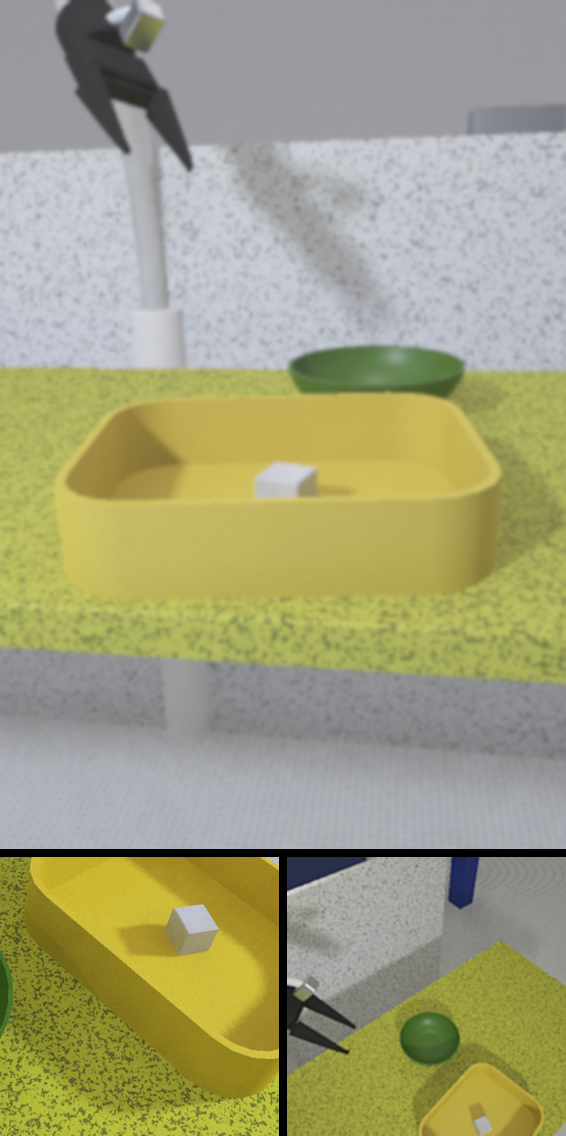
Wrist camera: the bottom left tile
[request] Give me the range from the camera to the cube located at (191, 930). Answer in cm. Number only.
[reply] 47.5
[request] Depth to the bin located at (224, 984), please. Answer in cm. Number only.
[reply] 48.9
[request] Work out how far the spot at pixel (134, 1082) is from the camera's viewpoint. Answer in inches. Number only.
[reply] 16.3
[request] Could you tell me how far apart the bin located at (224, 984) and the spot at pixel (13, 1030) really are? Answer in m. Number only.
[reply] 0.186
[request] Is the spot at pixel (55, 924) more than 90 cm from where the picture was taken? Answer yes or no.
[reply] no
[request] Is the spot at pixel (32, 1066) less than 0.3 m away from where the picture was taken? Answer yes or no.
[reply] no
